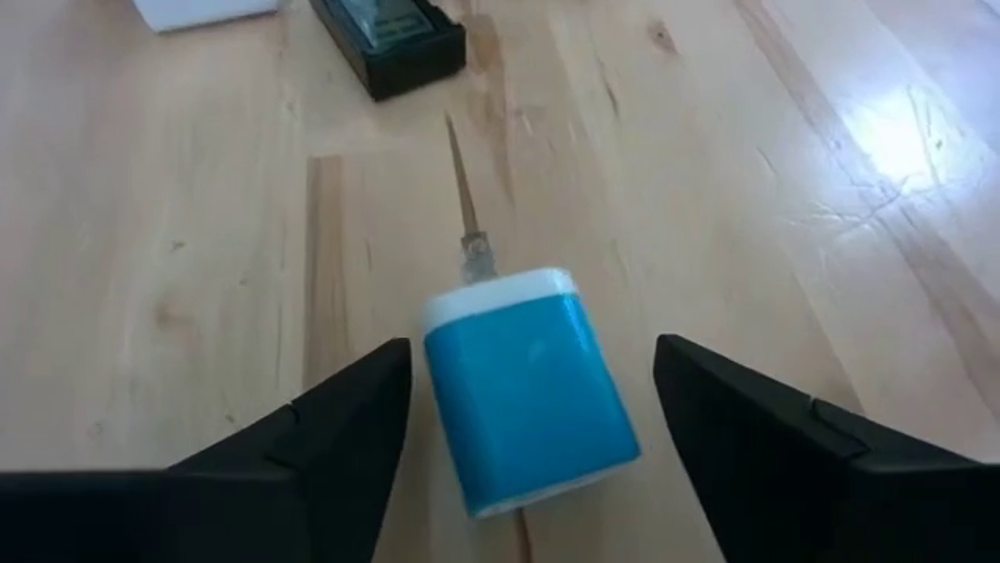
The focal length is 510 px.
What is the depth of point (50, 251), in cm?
13.6
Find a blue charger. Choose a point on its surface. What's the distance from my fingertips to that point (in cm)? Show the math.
Where the fingertips would meet: pixel (545, 365), depth ≈ 10.9 cm
Blue charger: pixel (539, 432), depth ≈ 8.8 cm
Forward = object depth - fingertip depth = 8.8 - 10.9 = -2.1 cm
Right of the fingertips ≈ -0.3 cm
Down from the fingertips ≈ 0.8 cm
Distance = √(forward² + right² + down²) = √((-2.1)² + (-0.3)² + 0.8²) = 2.3 cm
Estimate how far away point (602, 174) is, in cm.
15.5
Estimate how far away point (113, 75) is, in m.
0.169
